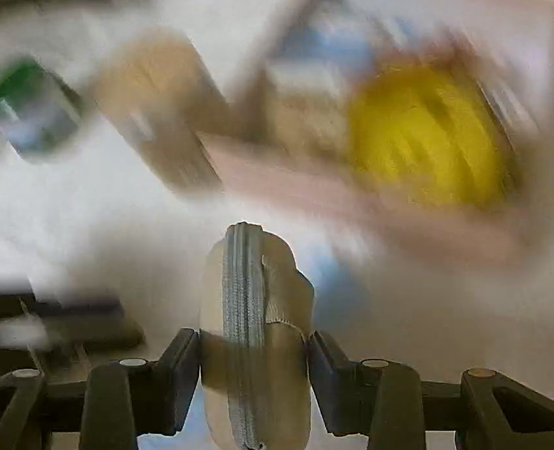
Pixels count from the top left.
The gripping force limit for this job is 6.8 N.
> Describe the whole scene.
Two black gripper jaws hold a rounded tan case with a grey zipper in sharp focus. Behind it, a pale surface is blurred, with a pinkish box holding a bright yellow item and other things at the upper right. A tan object and a green-and-white item sit at the upper left, and something dark is at the left edge.
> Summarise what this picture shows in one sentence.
A black robotic gripper holds a small tan zippered case above a blurry pale surface with a pinkish box and several other objects on it.
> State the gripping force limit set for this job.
The gripping force limit is 6.8 N.
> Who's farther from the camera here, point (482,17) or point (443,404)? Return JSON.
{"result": "point (482,17)"}
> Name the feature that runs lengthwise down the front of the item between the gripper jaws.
A grey zipper strip
